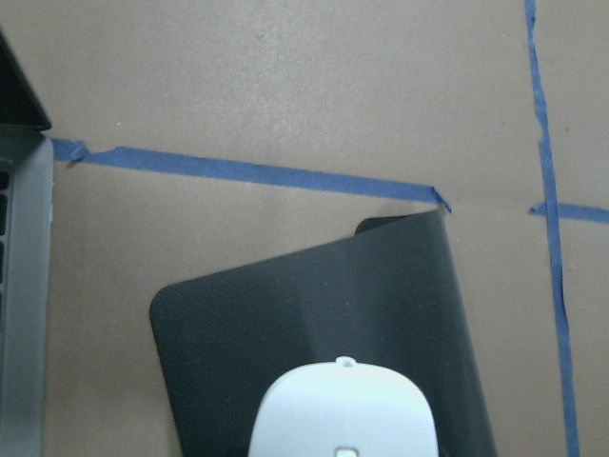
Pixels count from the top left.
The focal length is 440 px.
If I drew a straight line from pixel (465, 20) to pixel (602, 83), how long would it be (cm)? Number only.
12.2

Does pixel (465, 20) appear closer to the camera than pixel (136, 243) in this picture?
nope

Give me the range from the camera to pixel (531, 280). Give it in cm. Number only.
26.3

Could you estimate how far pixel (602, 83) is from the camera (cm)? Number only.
32.2

